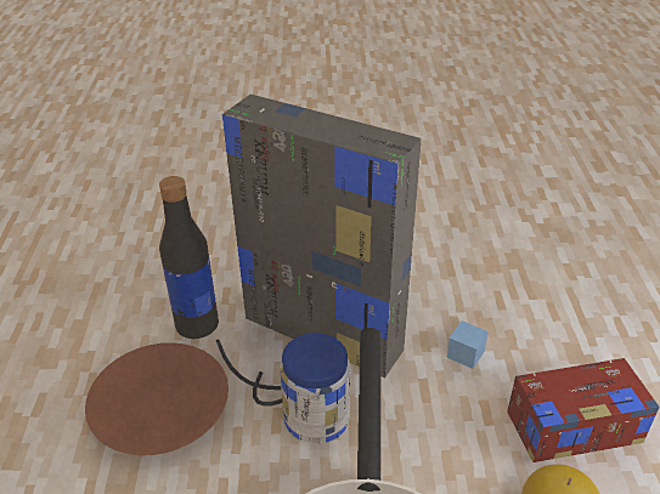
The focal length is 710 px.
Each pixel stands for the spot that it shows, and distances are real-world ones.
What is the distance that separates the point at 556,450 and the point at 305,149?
0.43 metres

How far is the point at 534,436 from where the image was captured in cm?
78.6

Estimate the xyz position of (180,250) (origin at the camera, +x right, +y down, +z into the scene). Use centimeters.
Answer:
(-18.2, 0.4, 85.7)

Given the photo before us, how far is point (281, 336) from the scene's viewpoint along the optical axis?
951mm

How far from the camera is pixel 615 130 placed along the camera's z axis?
1.36 m

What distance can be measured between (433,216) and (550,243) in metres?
0.18

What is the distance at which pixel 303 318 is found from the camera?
0.91 meters

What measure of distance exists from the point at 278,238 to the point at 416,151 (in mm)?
208

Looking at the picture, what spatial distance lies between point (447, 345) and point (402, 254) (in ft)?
0.65

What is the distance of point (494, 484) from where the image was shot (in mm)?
778

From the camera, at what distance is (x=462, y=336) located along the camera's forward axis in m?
0.90

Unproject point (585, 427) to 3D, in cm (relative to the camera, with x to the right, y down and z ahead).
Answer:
(27.2, 19.3, 77.6)

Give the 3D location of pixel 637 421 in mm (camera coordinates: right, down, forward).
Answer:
(332, 189, 789)

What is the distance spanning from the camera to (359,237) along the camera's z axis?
0.78 m

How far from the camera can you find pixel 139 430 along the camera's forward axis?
82.8 centimetres

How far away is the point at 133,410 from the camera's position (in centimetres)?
85.0

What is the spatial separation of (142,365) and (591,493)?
0.53 metres

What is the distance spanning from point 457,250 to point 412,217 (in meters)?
0.32
